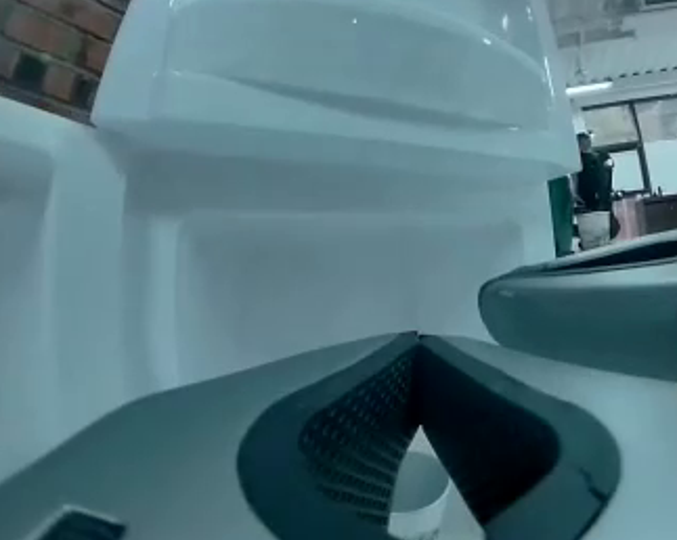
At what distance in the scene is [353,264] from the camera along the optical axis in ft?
0.59

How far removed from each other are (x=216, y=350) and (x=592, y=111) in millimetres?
5624

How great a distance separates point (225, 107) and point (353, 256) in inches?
3.93

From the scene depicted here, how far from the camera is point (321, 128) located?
124 mm

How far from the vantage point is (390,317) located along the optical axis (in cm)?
18.9

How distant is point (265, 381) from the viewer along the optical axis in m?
0.08

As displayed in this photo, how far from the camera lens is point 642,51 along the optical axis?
210.3 centimetres

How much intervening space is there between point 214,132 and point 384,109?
73 mm

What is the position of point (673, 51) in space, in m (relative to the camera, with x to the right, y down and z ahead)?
(4.286, -2.550, 1.900)

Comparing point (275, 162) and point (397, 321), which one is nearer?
point (275, 162)

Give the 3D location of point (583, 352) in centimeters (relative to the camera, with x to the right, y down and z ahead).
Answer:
(7.4, 3.2, 8.4)

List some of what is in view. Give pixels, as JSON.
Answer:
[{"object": "cup", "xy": [420, 495]}]

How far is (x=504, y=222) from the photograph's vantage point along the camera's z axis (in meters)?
0.20

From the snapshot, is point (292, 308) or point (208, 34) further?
point (292, 308)

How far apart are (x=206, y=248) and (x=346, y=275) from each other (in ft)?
0.24

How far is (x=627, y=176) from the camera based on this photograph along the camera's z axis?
10.874ft

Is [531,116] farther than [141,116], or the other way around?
[531,116]

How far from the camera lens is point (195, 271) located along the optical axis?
0.521 ft
